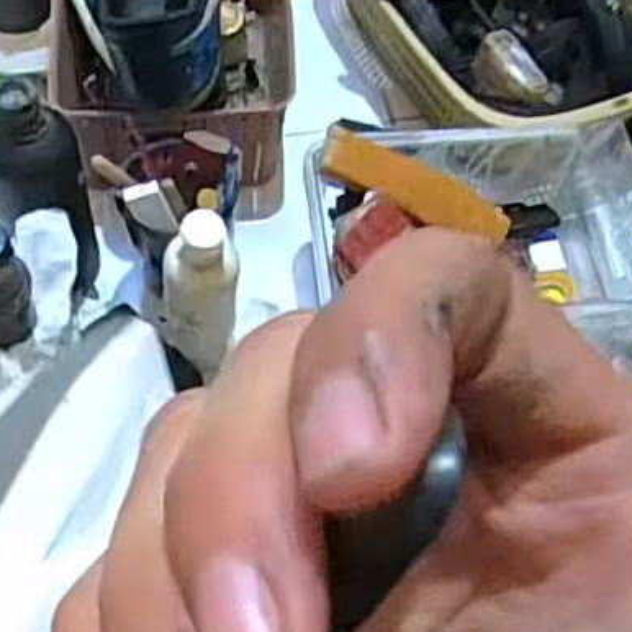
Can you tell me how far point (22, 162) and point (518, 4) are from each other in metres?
0.471

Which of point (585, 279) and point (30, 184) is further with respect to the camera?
point (585, 279)

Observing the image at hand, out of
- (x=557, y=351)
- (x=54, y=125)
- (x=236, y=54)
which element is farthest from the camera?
(x=236, y=54)

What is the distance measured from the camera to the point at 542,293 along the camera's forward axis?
750mm

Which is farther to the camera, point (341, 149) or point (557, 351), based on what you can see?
point (341, 149)

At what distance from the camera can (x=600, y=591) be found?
0.409 feet

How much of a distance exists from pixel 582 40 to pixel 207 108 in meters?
0.355

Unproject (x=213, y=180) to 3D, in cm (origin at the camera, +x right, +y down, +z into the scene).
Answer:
(-7.0, -9.2, 64.3)

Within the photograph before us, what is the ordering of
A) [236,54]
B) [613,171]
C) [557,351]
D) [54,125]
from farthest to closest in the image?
[236,54] → [613,171] → [54,125] → [557,351]

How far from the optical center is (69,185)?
0.649 metres

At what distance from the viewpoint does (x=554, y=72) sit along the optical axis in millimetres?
854

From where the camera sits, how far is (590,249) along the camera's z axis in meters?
0.763

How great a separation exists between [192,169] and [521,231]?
0.288m

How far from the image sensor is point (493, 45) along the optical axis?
792 millimetres

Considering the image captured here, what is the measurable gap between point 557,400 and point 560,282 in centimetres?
64.8

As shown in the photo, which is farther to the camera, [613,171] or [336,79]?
[336,79]

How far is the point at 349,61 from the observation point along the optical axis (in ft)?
2.892

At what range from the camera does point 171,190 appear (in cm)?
61.8

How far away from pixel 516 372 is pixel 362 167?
1.895ft

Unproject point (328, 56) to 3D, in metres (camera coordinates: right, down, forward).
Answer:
(0.011, -0.242, 0.887)

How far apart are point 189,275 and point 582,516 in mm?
495

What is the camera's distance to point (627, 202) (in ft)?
2.355

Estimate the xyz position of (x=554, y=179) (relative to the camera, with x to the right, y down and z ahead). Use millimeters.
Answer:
(194, -111, 772)
